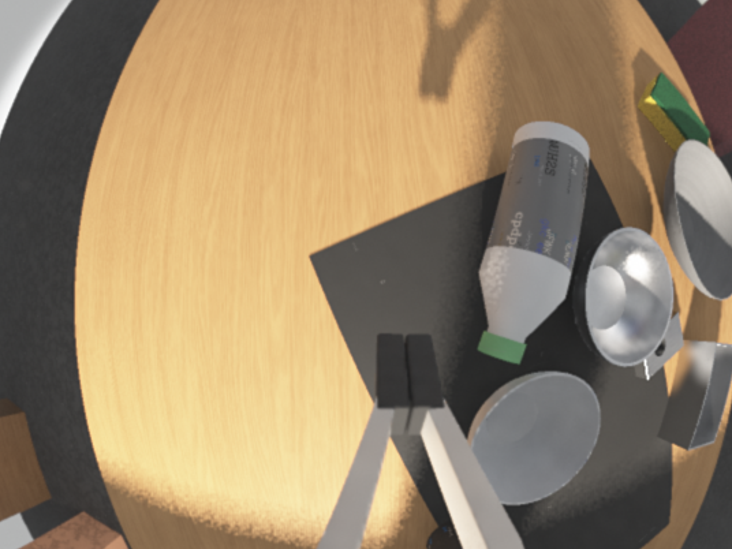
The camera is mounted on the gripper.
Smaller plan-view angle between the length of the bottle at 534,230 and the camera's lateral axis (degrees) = 69
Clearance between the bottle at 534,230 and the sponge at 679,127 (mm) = 172
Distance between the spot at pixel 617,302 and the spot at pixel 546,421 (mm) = 117
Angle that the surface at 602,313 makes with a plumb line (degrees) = 90
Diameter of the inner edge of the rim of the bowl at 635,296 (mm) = 99
